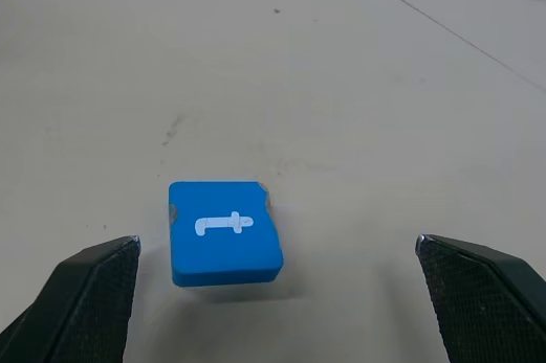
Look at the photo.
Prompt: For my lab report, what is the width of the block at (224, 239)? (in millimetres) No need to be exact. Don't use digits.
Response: thirty millimetres

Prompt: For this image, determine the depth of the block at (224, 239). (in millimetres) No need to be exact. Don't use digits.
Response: one hundred sixteen millimetres

